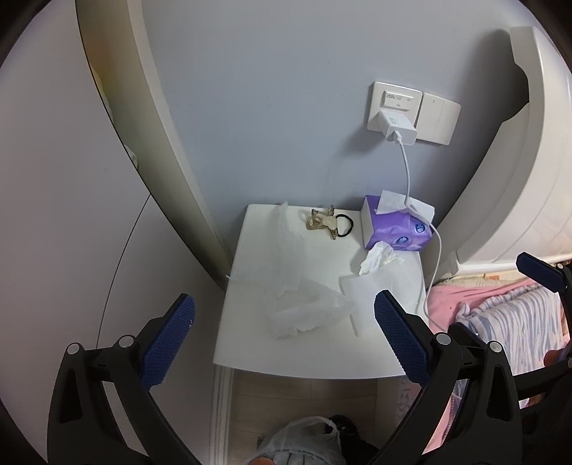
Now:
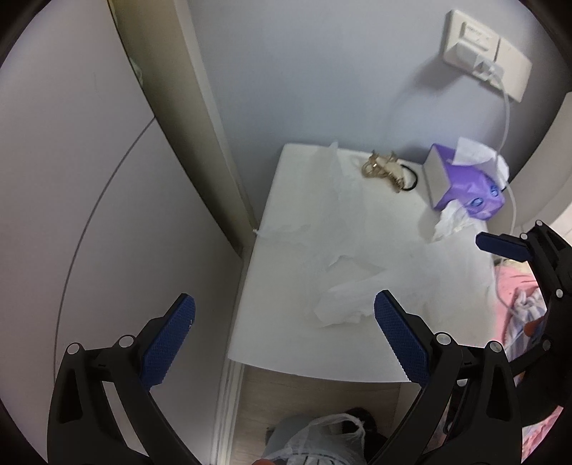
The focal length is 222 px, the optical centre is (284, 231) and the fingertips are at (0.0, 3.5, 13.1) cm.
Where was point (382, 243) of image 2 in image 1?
[318, 279]
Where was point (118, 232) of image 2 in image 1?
[134, 279]
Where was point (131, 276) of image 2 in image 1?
[143, 308]
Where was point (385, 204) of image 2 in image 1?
[322, 249]
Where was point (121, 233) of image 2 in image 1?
[137, 279]
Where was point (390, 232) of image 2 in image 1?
[325, 270]
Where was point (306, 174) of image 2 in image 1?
[263, 230]
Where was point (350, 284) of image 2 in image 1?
[293, 309]
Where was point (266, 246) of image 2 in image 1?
[235, 286]
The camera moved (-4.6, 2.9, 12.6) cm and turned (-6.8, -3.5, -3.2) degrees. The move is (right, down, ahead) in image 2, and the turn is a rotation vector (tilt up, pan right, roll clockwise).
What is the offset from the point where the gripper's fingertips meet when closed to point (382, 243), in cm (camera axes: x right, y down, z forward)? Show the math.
Same point in image 1: (318, 279)
Lens distortion: too large to triangulate
Depth by eye ≈ 27.0 cm
Right of the camera ≈ 12.8 cm
Down from the camera ≈ 1.5 cm
Offset = (right, down, depth) - fingertips = (12.8, 1.5, 27.0) - (0.0, 3.5, 13.1) = (12.8, -2.0, 13.9) cm
Is that point where the fingertips would close? no
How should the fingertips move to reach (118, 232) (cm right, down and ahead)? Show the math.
Same point in image 1: (134, 279)
Lens distortion: too large to triangulate
Depth by eye ≈ 20.6 cm
Right of the camera ≈ -19.5 cm
Down from the camera ≈ 0.0 cm
Offset = (right, down, depth) - fingertips = (-19.5, 0.0, 20.6) - (0.0, 3.5, 13.1) = (-19.5, -3.5, 7.5) cm
Is that point where the fingertips would close? no
